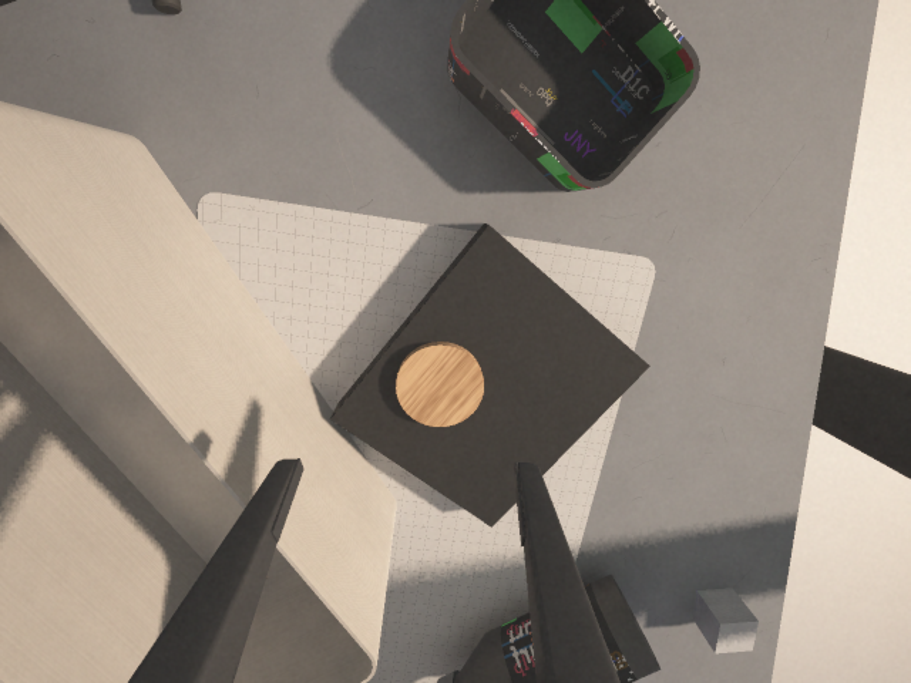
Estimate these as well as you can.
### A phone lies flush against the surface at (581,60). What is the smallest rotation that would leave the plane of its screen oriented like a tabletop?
roughly 0 deg

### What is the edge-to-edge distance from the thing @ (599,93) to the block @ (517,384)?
roughly 38 mm

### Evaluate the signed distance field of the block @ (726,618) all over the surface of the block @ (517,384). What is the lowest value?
roughly 168 mm

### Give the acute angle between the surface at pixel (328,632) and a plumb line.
roughly 0 deg

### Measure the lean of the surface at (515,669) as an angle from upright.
roughly 33 deg

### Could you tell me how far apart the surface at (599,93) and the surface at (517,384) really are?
roughly 152 mm

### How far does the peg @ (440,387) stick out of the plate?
roughly 6 mm

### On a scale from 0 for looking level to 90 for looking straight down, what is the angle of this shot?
roughly 73 deg

